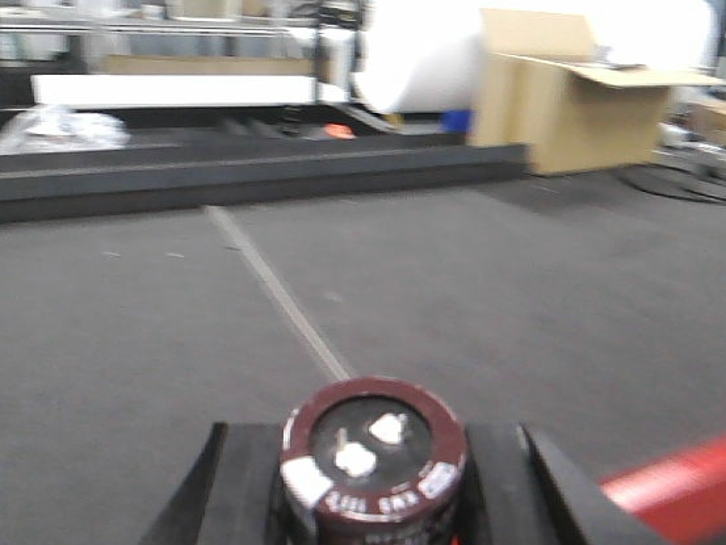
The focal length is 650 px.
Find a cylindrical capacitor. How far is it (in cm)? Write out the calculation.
Pixel: (376, 518)
Edges: (285, 503), (457, 503)
Size in the image = 457 - 285 = 172 px
True size ~ 2.7 cm
Depth = focal length * true size / size in the image = 650 * 2.7 / 172 = 10.2 cm
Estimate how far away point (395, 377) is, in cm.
79.3
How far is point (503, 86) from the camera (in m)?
1.45
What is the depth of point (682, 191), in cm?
140.3
